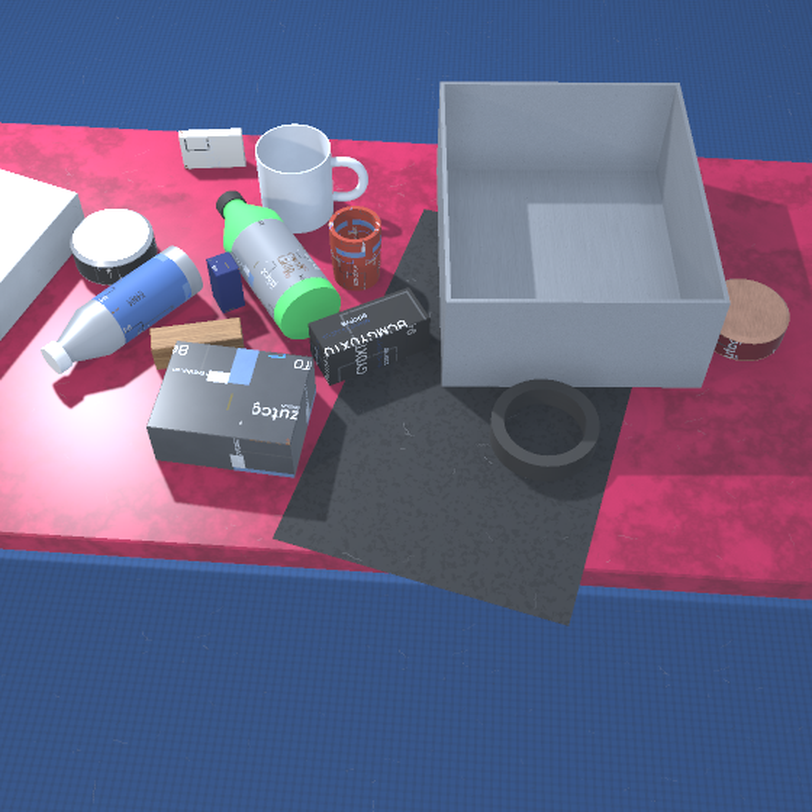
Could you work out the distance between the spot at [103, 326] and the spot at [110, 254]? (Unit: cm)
11cm
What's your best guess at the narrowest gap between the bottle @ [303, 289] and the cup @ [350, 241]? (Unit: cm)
2cm
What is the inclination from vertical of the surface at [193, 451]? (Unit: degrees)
0 degrees
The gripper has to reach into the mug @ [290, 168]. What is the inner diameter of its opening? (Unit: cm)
8cm
